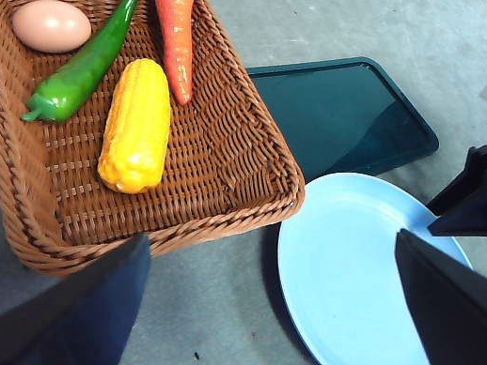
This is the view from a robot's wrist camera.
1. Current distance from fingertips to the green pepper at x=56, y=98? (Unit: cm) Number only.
25.2
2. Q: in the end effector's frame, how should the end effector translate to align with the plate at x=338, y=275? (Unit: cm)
right 5.4, then down 16.4
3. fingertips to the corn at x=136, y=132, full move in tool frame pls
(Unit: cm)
left 9.8, then down 2.9, then forward 17.8
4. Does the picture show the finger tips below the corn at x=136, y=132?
yes
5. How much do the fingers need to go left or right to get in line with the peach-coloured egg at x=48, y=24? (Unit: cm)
left 18.5
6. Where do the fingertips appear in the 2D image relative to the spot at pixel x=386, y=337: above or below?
above
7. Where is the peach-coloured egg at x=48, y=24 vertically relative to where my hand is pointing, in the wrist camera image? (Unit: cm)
up 3.7
